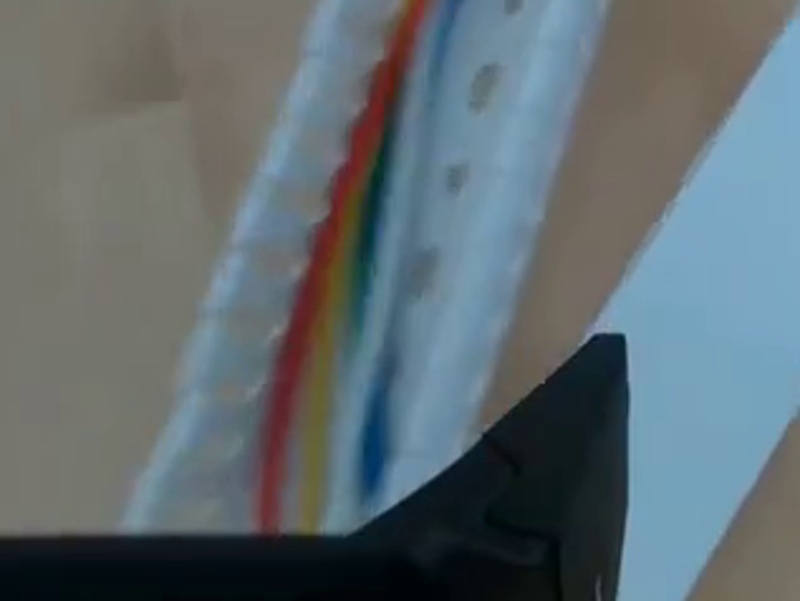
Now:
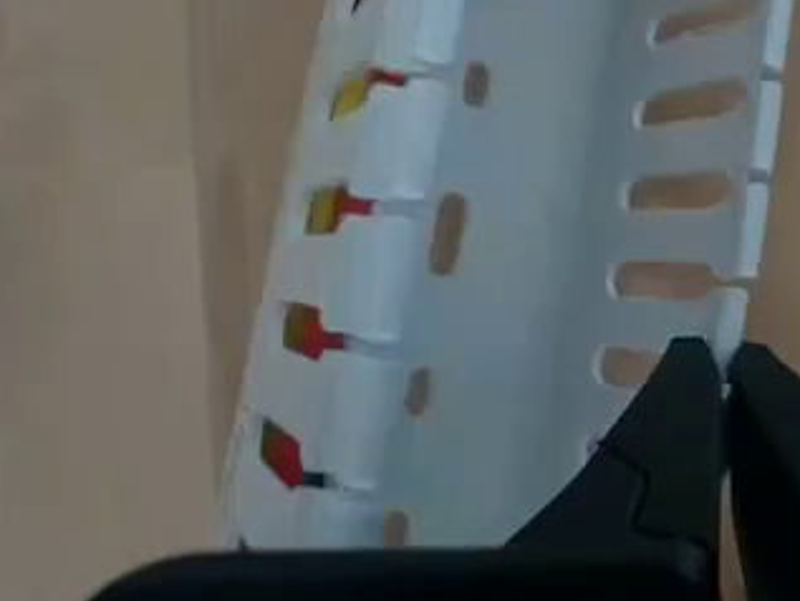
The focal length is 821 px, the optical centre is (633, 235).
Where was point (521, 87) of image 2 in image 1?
out of view
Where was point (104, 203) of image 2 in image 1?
[283, 120]
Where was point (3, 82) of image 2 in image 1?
[184, 49]
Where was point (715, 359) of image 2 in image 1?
on the gripper
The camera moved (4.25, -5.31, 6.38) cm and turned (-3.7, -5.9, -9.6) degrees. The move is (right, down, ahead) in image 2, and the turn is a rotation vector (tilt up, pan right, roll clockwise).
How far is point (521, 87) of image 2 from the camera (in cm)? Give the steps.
Match in image 1: out of view, so can't triangulate
Depth by eye ≈ 15.5 cm
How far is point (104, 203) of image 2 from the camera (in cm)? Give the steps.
Match in image 1: (283, 120)
Lens distortion: small
Corrected for the turn = (283, 120) rotated by (3.7, 5.9, 9.6) degrees = (402, 22)
Disparity in x = 402 - 104 = 298 px
Pixels from centre = 402 - 633 = -231 px
Depth = (focal length × move right - pixels from centre × move ahead) / disparity = (821 × 4.25 - (-231) × 6.38) / 298 = (3489.25 - (-1473.78)) / 298 = 4963.03 / 298 = 16.7 cm
